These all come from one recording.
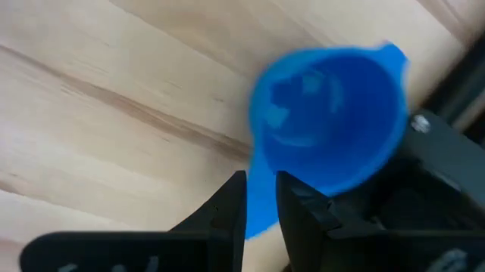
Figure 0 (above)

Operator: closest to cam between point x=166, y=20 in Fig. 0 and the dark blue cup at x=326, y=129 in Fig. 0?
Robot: Point x=166, y=20 in Fig. 0 is the nearer one.
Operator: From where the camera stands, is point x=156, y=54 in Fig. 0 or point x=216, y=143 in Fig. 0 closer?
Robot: point x=156, y=54 in Fig. 0
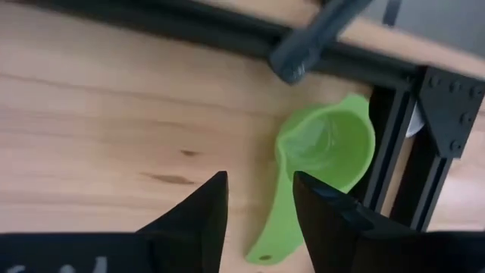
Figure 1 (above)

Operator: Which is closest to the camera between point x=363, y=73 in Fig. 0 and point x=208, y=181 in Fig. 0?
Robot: I'd say point x=363, y=73 in Fig. 0.
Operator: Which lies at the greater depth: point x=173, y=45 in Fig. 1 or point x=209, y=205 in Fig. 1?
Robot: My answer is point x=173, y=45 in Fig. 1.
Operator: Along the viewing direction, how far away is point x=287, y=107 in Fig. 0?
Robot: Roughly 0.162 m.
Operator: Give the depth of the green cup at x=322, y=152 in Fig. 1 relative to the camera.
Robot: Roughly 0.181 m.
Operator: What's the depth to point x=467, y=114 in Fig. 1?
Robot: Maybe 0.194 m.
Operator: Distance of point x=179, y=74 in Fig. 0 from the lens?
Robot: It's about 0.148 m away.
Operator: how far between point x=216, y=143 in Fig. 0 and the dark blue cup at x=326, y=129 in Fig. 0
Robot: Best guess: 0.077 m.
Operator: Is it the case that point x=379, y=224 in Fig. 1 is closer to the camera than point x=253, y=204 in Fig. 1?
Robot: yes
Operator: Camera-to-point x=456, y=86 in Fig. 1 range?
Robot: Approximately 0.187 m.
